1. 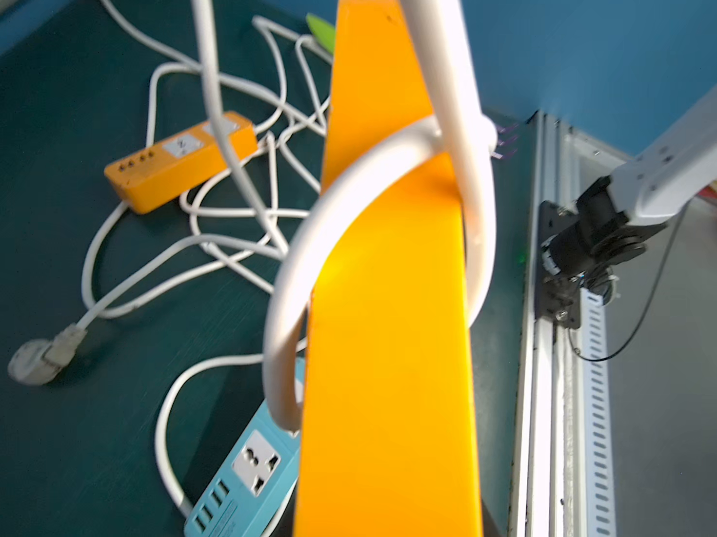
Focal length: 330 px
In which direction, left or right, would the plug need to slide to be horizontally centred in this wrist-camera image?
Right

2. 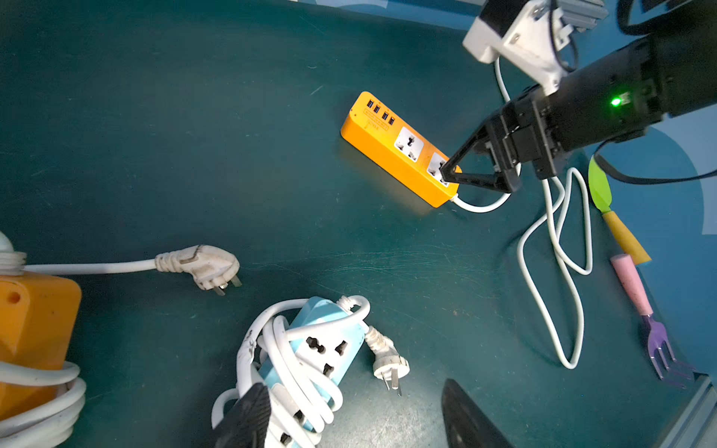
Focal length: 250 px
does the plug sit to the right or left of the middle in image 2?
Left

